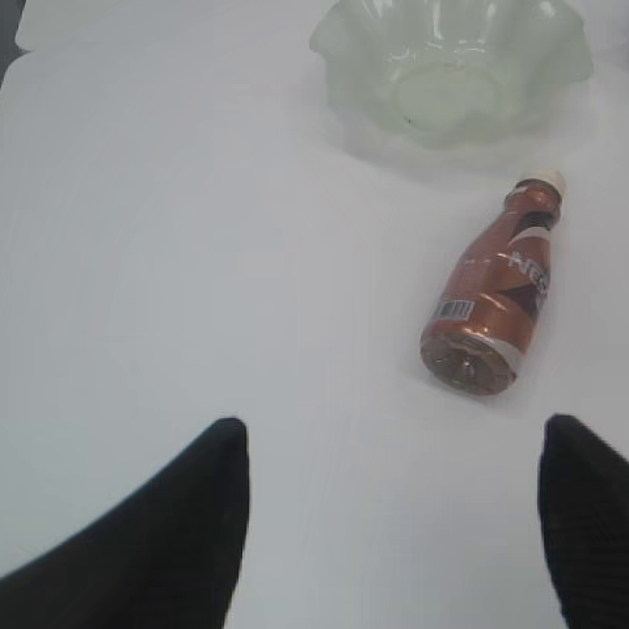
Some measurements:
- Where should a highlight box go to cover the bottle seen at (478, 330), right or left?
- right
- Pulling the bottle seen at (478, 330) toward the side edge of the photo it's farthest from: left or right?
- left
